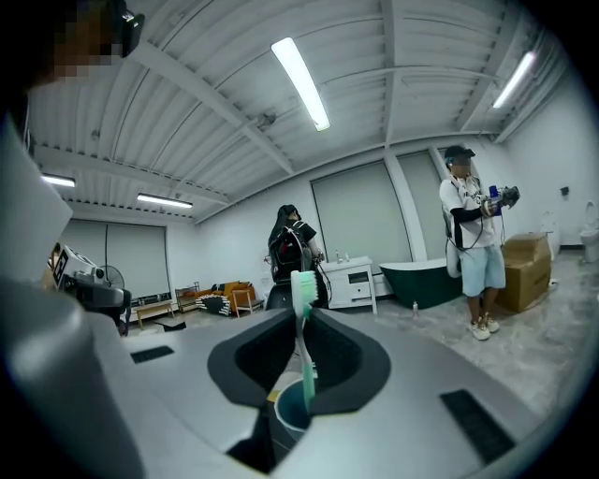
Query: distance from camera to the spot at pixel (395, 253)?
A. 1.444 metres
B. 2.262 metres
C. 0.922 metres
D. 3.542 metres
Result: B.
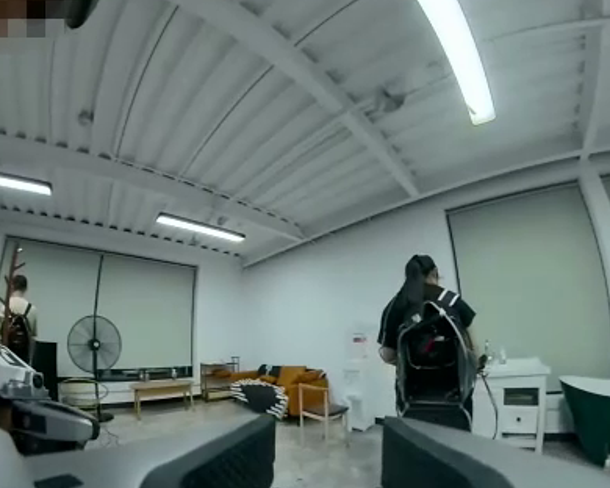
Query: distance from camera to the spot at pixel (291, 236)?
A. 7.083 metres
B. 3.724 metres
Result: B.
